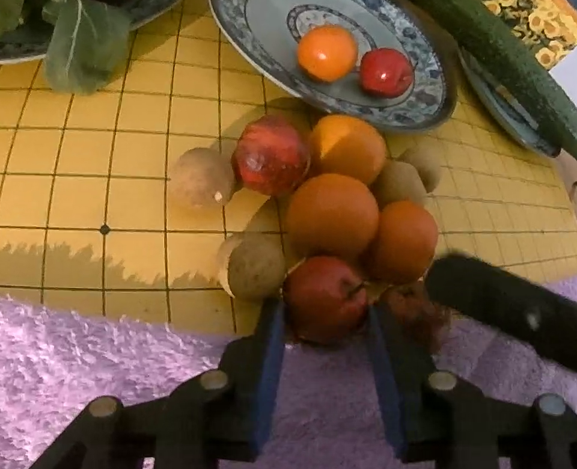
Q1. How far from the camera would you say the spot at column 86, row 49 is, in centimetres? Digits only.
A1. 12.6

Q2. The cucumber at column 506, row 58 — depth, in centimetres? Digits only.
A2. 24.2

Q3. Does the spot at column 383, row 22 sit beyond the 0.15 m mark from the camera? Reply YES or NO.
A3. YES

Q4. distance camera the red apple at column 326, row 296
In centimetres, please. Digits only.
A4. 11.7

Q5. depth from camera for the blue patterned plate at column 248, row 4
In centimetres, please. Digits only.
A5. 19.5

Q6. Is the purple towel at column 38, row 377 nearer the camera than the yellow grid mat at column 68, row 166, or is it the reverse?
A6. purple towel

